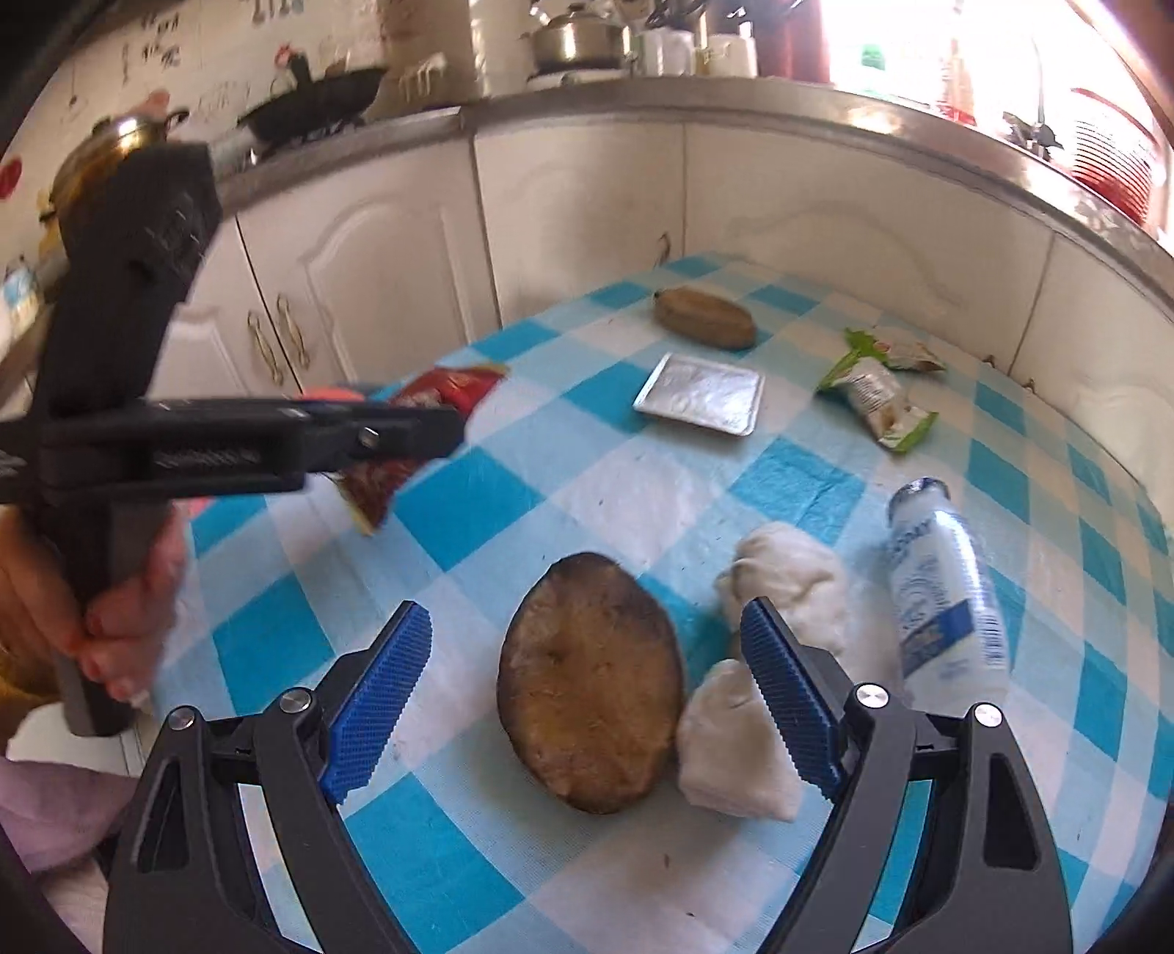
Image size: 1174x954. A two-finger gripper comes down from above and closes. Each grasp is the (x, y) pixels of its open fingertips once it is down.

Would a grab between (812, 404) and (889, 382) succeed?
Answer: Yes

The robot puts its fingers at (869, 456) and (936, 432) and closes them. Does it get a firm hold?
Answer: No

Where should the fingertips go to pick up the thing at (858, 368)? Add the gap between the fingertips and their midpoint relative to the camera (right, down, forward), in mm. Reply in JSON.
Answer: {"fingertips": [[815, 386], [940, 435]], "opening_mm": 90, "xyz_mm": [179, -47, 235]}

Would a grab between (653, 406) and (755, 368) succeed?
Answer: No

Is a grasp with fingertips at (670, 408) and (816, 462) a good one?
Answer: No

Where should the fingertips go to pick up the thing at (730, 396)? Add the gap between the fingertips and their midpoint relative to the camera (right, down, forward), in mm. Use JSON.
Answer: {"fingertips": [[632, 384], [776, 419]], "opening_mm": 85, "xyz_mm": [64, -49, 248]}

